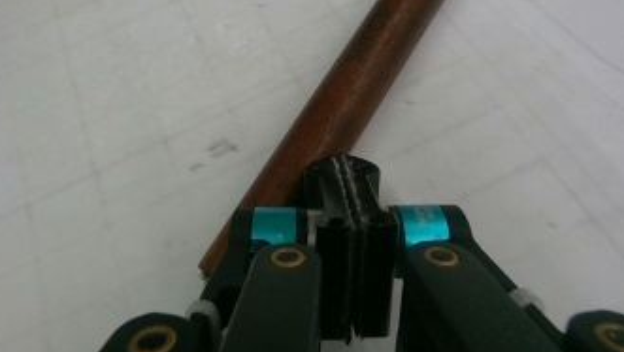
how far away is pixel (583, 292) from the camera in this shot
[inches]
3.8 in
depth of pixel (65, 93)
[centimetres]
14.1 cm
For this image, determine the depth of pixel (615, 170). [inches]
4.2 in
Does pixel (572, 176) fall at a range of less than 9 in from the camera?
yes
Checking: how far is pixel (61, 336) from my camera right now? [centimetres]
10.6 cm
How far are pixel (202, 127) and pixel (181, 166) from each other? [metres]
0.014 m
